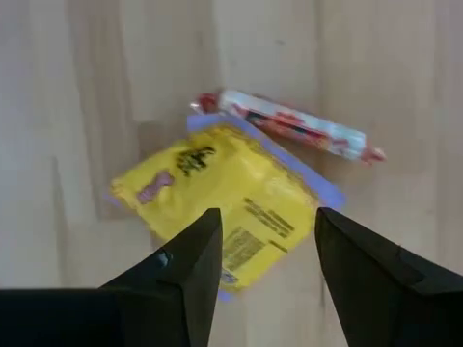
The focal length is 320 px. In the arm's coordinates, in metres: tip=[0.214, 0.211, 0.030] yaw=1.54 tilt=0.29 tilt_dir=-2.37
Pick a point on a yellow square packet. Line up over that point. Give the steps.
Yellow square packet: at (219, 200)
Spot straight below the gripper: (283, 209)
Offset right in the picture ≈ -0.025 m
Offset up in the picture ≈ 0.003 m
Picture right, in the arm's axes = (cos(yaw), sin(yaw)) = (cos(1.54), sin(1.54)) = (0.031, 1.000)
Picture up, in the arm's axes = (-sin(yaw), cos(yaw)) = (-1.000, 0.031)
Move = offset right × picture right + offset up × picture up = -0.025 × (0.031, 1.000) + 0.003 × (-1.000, 0.031) = (-0.004, -0.025) m
Target = tip + move = (0.214, 0.211) + (-0.004, -0.025) = (0.210, 0.186) m
Distance to move = √((-0.004)² + (-0.025)²) = 0.025 m
Lined up before moving (within 0.02 m)? 0.025 ≥ 0.02, so no
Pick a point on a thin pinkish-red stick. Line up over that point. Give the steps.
Thin pinkish-red stick: at (292, 125)
Spot straight below the gripper: (283, 209)
Offset right in the picture ≈ 0.003 m
Offset up in the picture ≈ 0.033 m
Picture right, in the arm's axes = (cos(yaw), sin(yaw)) = (cos(1.54), sin(1.54)) = (0.031, 1.000)
Picture up, in the arm's axes = (-sin(yaw), cos(yaw)) = (-1.000, 0.031)
Move = offset right × picture right + offset up × picture up = 0.003 × (0.031, 1.000) + 0.033 × (-1.000, 0.031) = (-0.033, 0.004) m
Target = tip + move = (0.214, 0.211) + (-0.033, 0.004) = (0.181, 0.215) m
Distance to move = √((-0.033)² + 0.004²) = 0.033 m
Lined up before moving (within 0.02 m)? 0.033 ≥ 0.02, so no
